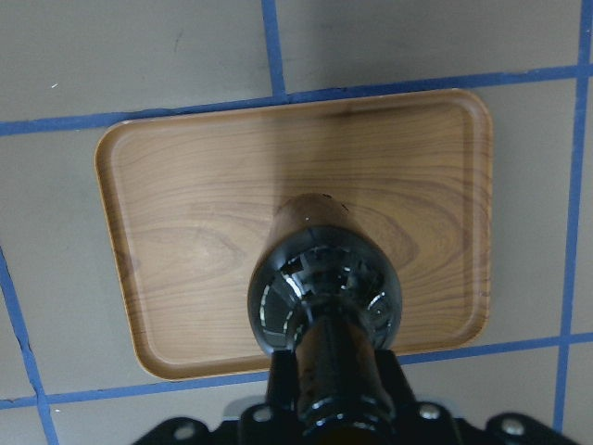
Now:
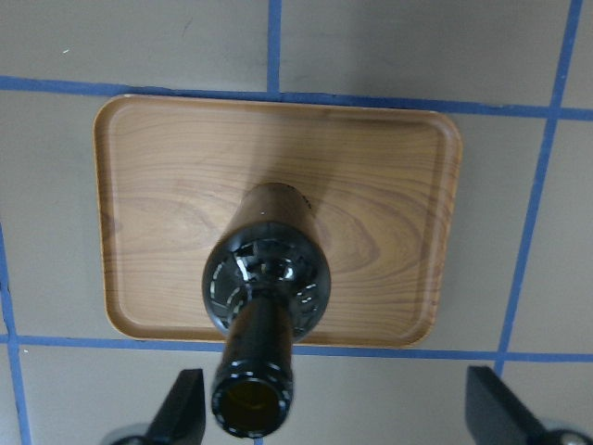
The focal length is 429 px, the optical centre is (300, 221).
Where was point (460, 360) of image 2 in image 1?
[521, 350]
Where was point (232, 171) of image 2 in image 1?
[248, 187]
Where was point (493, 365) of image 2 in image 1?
[557, 351]
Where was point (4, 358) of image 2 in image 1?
[35, 421]
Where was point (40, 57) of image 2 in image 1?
[28, 97]
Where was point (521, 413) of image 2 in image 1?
on the gripper
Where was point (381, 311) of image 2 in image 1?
[429, 312]
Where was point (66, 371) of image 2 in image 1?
[102, 425]
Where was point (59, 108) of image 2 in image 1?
[56, 147]
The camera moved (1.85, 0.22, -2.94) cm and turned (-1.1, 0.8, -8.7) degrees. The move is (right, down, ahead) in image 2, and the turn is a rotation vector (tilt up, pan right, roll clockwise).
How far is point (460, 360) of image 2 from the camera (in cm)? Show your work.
In image 1: (521, 350)
Lens distortion: small
With the camera's turn undone = (521, 350) rotated by (1.1, -0.8, 8.7) degrees = (491, 371)
Parallax in x = 491 - 460 = 31 px
Pixels from centre = 491 - 300 = 191 px
Depth = (focal length * move right - pixels from centre * move ahead) / parallax = (429 * 1.85 - 191 * (-2.94)) / 31 = (793.65 - (-561.54)) / 31 = 1355.19 / 31 = 43.7 cm
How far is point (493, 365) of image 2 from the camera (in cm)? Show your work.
In image 1: (557, 351)
Lens distortion: small
With the camera's turn undone = (557, 351) rotated by (1.1, -0.8, 8.7) degrees = (526, 377)
Parallax in x = 526 - 493 = 33 px
Pixels from centre = 526 - 300 = 226 px
Depth = (focal length * move right - pixels from centre * move ahead) / parallax = (429 * 1.85 - 226 * (-2.94)) / 33 = (793.65 - (-664.44)) / 33 = 1458.09 / 33 = 44.2 cm
